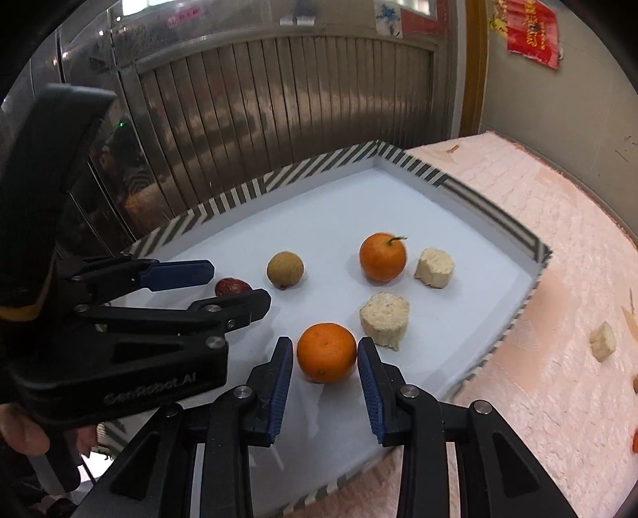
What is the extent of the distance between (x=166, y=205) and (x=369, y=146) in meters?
0.290

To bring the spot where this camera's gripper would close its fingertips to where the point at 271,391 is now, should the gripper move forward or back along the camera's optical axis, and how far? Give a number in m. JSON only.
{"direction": "back", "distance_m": 0.049}

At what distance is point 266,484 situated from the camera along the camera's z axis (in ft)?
0.315

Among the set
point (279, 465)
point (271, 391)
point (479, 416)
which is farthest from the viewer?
point (279, 465)

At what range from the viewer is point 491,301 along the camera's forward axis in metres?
0.150

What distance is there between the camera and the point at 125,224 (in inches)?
10.49

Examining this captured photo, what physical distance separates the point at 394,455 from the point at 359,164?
276mm

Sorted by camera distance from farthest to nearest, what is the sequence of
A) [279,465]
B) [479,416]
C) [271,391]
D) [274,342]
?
[274,342] > [279,465] > [271,391] > [479,416]

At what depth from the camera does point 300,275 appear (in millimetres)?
166

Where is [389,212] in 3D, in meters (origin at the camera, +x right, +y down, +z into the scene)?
(0.065, -0.066, 0.217)

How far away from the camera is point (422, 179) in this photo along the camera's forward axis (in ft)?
0.730

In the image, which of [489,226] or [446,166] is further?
[446,166]

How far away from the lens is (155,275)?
133mm

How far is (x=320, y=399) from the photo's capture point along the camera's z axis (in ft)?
0.410

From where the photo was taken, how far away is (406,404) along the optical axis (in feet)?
0.232

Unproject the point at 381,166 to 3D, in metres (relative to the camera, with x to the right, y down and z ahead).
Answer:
(0.072, -0.138, 0.261)

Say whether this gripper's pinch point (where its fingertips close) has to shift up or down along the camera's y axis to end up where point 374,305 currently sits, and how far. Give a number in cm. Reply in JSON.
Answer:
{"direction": "up", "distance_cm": 2.3}

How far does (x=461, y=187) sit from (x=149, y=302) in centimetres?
30.0

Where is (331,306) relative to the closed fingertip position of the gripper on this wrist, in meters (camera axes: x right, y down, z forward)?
(0.006, -0.021, 0.032)

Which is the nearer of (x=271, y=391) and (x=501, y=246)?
(x=271, y=391)

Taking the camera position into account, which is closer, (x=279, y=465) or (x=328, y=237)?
(x=279, y=465)

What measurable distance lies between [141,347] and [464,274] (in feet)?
0.660

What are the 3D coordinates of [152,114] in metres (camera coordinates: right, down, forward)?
(-0.214, -0.215, 0.203)

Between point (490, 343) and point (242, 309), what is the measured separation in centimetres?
15.2

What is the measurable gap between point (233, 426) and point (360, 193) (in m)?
0.232

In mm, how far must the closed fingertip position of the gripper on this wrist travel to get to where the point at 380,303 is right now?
43

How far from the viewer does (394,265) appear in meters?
0.151
